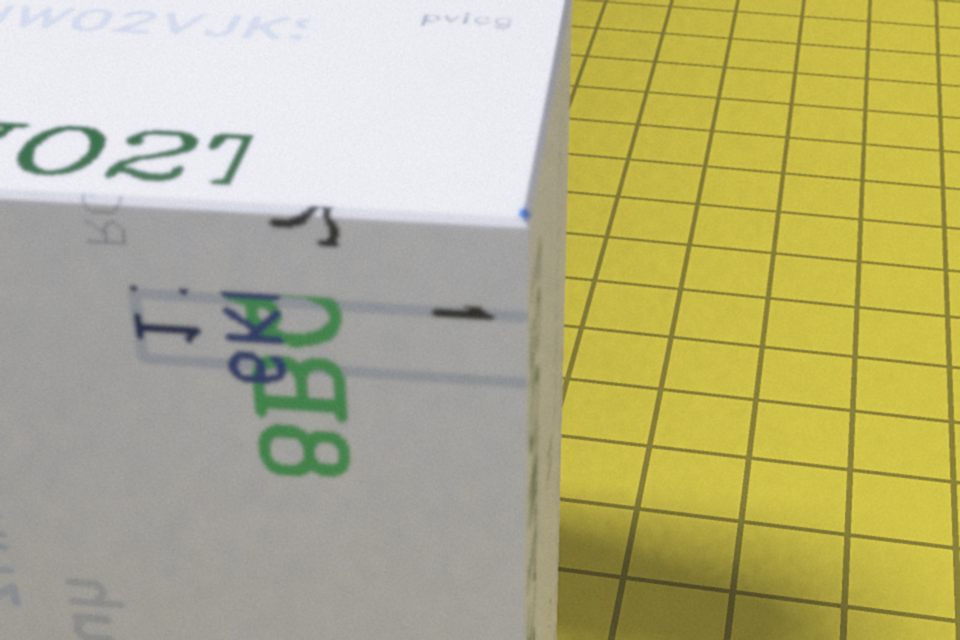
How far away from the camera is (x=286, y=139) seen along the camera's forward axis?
0.193 m

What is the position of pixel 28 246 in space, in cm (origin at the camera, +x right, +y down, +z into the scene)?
(-4.8, -0.8, 18.7)

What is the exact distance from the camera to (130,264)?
18.6 centimetres

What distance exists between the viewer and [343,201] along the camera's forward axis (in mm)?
181

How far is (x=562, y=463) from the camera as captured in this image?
0.474 meters

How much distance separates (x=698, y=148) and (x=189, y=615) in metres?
0.437

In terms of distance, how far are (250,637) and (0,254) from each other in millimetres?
59

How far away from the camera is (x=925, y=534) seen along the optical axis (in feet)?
1.473

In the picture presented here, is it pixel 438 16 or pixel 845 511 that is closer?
pixel 438 16

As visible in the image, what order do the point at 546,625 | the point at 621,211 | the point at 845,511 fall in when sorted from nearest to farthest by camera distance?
1. the point at 546,625
2. the point at 845,511
3. the point at 621,211

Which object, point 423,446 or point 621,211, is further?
point 621,211

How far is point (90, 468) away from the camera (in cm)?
20.3

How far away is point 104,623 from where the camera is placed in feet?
0.712

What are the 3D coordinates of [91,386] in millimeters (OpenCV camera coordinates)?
(-44, 7, 196)

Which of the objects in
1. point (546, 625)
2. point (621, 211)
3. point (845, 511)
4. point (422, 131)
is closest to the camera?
point (422, 131)

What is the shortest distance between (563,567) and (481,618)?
23.3 centimetres

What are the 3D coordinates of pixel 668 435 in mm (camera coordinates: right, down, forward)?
(52, 32, 484)

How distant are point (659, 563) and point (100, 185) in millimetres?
280

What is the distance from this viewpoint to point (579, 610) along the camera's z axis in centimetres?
42.6

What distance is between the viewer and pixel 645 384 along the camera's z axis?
0.505 meters

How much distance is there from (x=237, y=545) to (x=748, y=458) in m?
0.287

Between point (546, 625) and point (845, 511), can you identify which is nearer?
point (546, 625)
